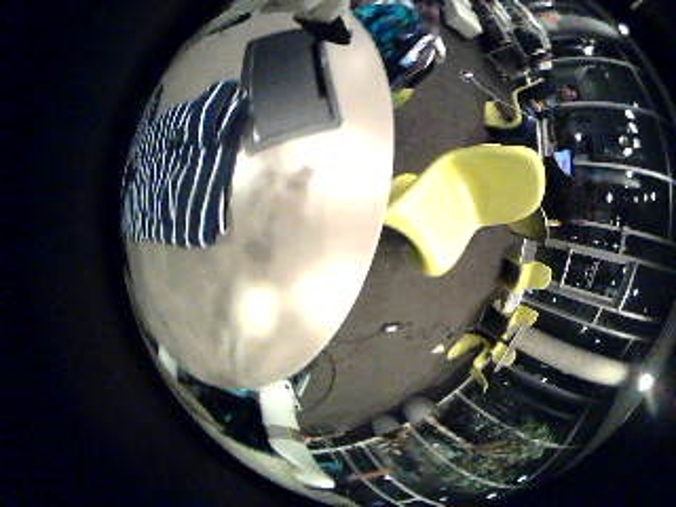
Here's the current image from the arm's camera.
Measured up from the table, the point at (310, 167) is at 0.0 cm.
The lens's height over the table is 22.7 cm.
